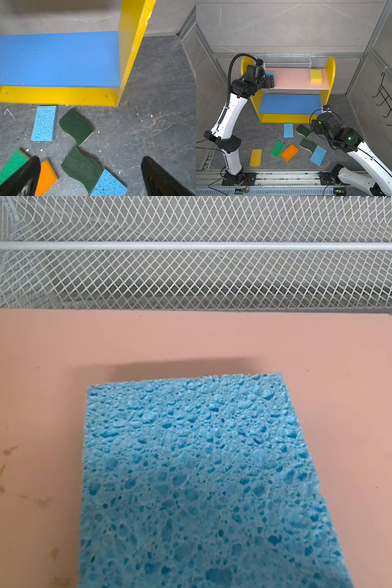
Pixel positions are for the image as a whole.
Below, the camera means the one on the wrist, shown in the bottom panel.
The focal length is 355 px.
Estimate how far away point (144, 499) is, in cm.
10.0
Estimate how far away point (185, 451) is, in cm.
11.0
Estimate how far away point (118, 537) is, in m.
0.093
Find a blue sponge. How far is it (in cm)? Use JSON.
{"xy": [198, 488], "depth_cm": 10.2}
